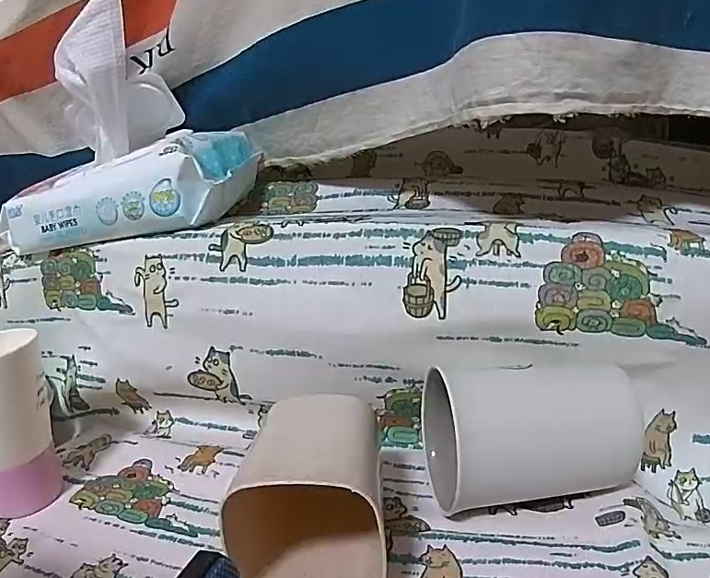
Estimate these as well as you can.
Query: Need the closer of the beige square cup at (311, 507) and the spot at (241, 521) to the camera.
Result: spot at (241, 521)
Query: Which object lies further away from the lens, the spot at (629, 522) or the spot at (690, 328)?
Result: spot at (690, 328)
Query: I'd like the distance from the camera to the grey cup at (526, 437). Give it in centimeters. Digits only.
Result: 26.2
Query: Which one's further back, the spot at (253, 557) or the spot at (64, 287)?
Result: spot at (64, 287)
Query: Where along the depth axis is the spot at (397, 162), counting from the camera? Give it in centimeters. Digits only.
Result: 49.5
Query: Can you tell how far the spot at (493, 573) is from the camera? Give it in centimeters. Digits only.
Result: 23.6
